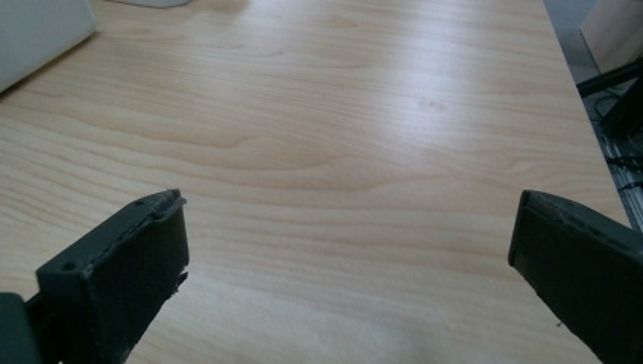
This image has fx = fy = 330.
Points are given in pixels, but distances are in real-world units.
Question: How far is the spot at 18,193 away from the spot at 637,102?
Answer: 1510 mm

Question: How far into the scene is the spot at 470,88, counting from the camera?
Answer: 228 mm

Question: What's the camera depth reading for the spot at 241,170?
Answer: 175 mm

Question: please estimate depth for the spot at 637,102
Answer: 1067 mm

